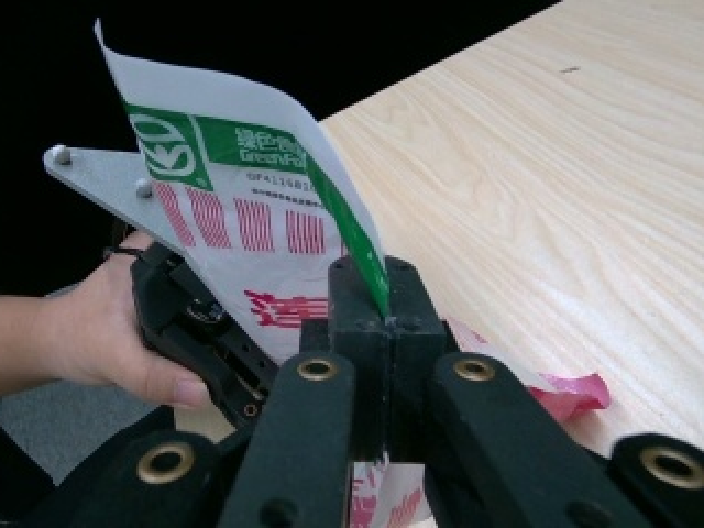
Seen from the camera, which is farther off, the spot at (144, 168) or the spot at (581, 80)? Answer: The spot at (581, 80)
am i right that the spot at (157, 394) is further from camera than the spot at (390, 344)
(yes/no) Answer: Yes
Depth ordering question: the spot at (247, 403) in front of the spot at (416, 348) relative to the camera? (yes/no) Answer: No
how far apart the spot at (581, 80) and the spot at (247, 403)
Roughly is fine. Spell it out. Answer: Fourteen inches
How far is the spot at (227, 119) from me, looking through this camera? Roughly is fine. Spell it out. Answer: Four inches
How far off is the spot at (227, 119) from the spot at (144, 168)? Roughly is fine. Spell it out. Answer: Three inches
